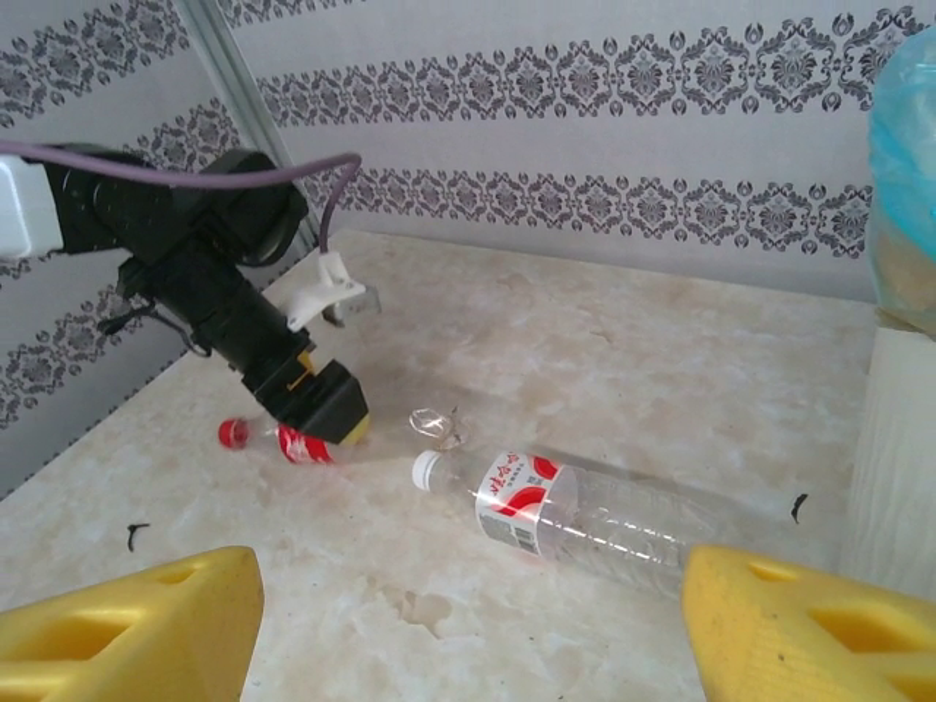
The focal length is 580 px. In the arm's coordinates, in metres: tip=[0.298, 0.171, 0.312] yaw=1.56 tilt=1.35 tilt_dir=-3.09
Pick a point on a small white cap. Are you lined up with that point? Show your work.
Small white cap: at (427, 459)
Going straight down, the gripper lands: below the image
Gap right in the image ≈ -0.097 m
Gap up in the image ≈ 0.250 m
Image right, in the arm's axes = (cos(yaw), sin(yaw)) = (cos(1.56), sin(1.56)) = (0.011, 1.000)
Image up, in the arm's axes = (-sin(yaw), cos(yaw)) = (-1.000, 0.011)
Move = gap right * image right + gap up * image up = -0.097 * (0.011, 1.000) + 0.250 * (-1.000, 0.011) = (-0.251, -0.094) m
New position = tip + move = (0.298, 0.171) + (-0.251, -0.094) = (0.047, 0.077) m
Distance to move = sqrt((-0.251)^2 + (-0.094)^2) = 0.268 m
Lined up (within 0.02 m)? 0.268 >= 0.02, so no
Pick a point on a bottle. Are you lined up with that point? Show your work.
Bottle: at (625, 530)
Going straight down, the gripper lands: below the image
Gap right in the image ≈ 0.040 m
Gap up in the image ≈ 0.194 m
Image right, in the arm's axes = (cos(yaw), sin(yaw)) = (cos(1.56), sin(1.56)) = (0.011, 1.000)
Image up, in the arm's axes = (-sin(yaw), cos(yaw)) = (-1.000, 0.011)
Move = gap right * image right + gap up * image up = 0.040 * (0.011, 1.000) + 0.194 * (-1.000, 0.011) = (-0.194, 0.042) m
New position = tip + move = (0.298, 0.171) + (-0.194, 0.042) = (0.104, 0.213) m
Distance to move = sqrt((-0.194)^2 + 0.042^2) = 0.198 m
Lined up (within 0.02 m)? 0.198 >= 0.02, so no
